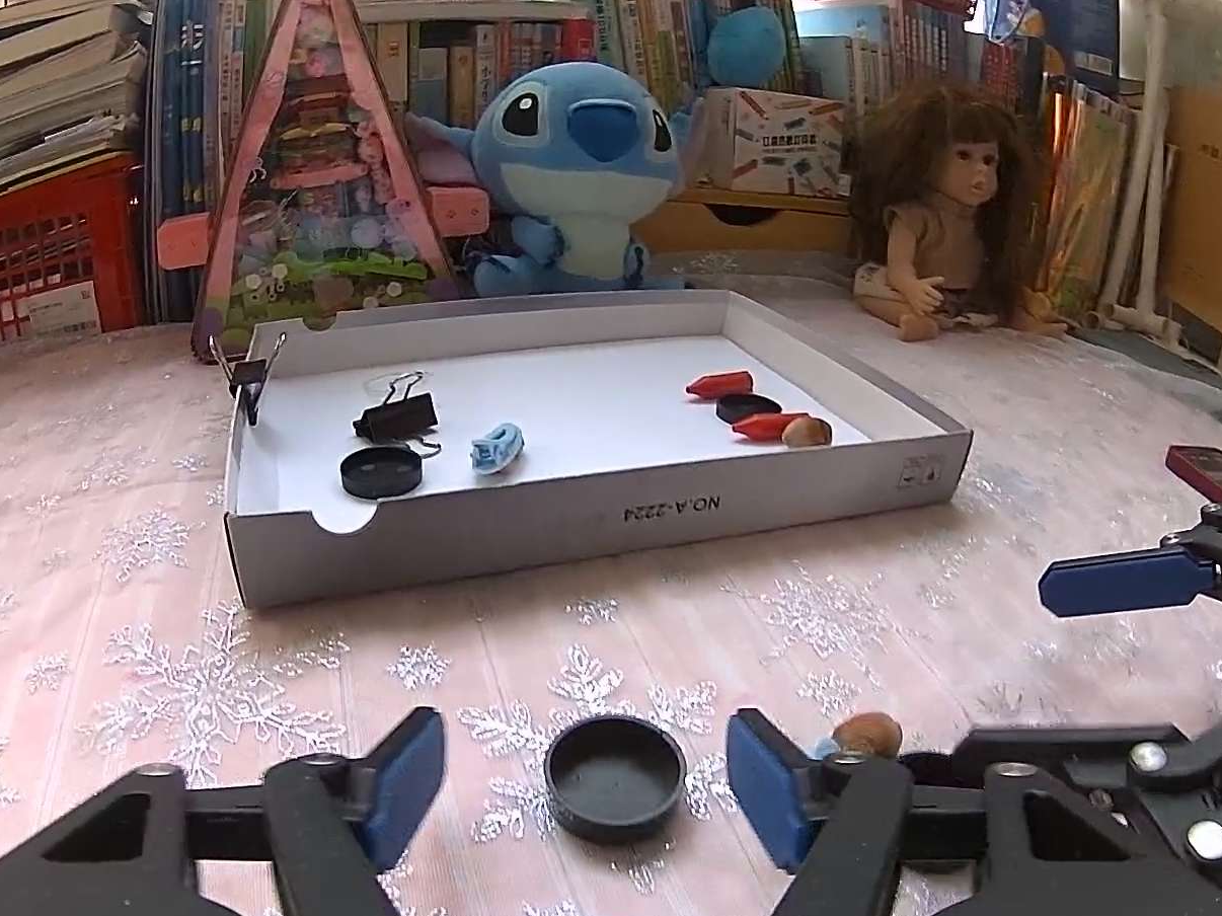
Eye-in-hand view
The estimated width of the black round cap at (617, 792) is three centimetres.
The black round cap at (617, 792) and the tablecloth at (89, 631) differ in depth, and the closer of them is the black round cap.
